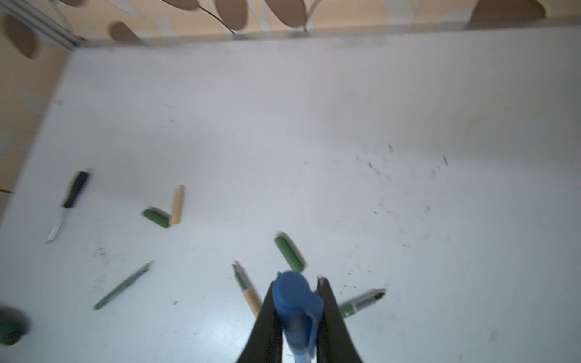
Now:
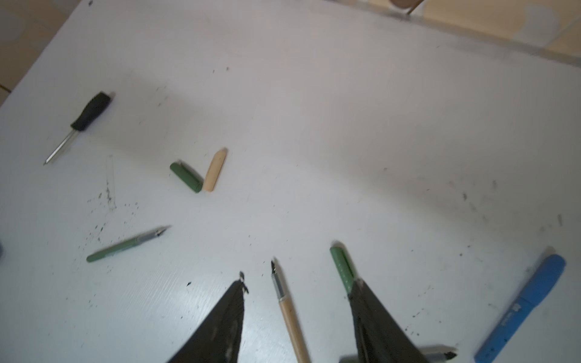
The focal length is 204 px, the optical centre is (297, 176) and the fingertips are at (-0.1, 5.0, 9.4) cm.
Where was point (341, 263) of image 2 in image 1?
[285, 249]
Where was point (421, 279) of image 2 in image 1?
[349, 242]
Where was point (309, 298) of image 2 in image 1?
[267, 284]
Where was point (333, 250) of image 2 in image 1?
[277, 240]
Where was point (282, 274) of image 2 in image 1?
[243, 272]
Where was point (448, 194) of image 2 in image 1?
[356, 168]
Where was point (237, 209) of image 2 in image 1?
[200, 231]
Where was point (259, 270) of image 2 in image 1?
[225, 274]
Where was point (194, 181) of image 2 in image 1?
[163, 219]
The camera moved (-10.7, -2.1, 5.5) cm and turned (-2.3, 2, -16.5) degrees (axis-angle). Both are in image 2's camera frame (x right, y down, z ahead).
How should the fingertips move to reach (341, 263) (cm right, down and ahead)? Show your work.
In image 1: (285, 249)
Lens distortion: small
With the camera's turn undone = (285, 249) rotated by (2.3, -2, 16.5) degrees = (259, 233)
Shift in x = 259 − 341 = -82 px
Pixels from centre = 259 − 297 = -38 px
Depth = (focal length × move right − pixels from centre × move ahead) ÷ shift = (204 × (-10.7) − (-38) × 5.5) ÷ (-82) = (-2182.8 − (-209)) ÷ (-82) = -1973.8 ÷ (-82) = 24.1 cm
Right of the camera ≈ 5.2 cm
Down from the camera ≈ 9.7 cm
Offset = (right, down, depth) − fingertips = (5.2, 9.7, 24.1) − (-0.1, 5.0, 9.4) = (5.3, 4.7, 14.7) cm
Is that point where the fingertips would close? no
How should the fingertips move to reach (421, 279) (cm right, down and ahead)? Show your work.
In image 1: (349, 242)
Lens distortion: small
With the camera's turn undone = (349, 242) rotated by (2.3, -2, 16.5) degrees = (322, 244)
Shift in x = 322 − 421 = -99 px
Pixels from centre = 322 − 297 = 25 px
Depth = (focal length × move right − pixels from centre × move ahead) ÷ shift = (204 × (-10.7) − 25 × 5.5) ÷ (-99) = (-2182.8 − 137.5) ÷ (-99) = -2320.3 ÷ (-99) = 23.4 cm
Right of the camera ≈ 14.2 cm
Down from the camera ≈ 11.1 cm
Offset = (right, down, depth) − fingertips = (14.2, 11.1, 23.4) − (-0.1, 5.0, 9.4) = (14.3, 6.1, 14.0) cm
Is that point where the fingertips would close? no
